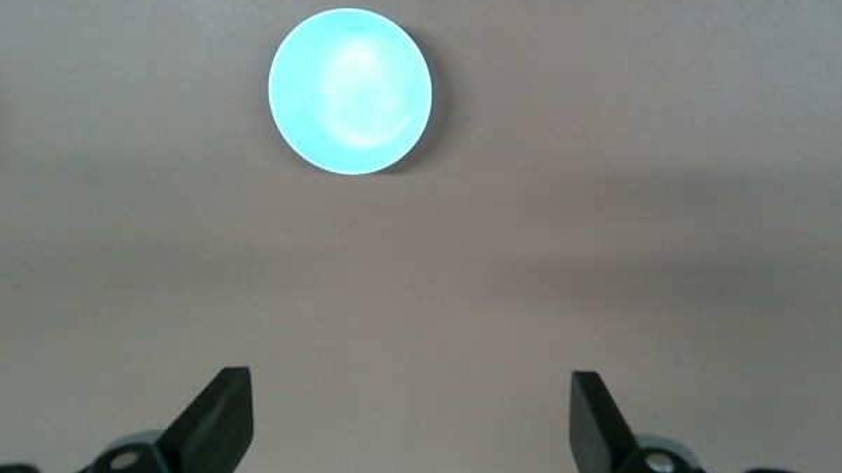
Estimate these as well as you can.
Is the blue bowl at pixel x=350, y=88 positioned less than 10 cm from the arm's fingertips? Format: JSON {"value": false}
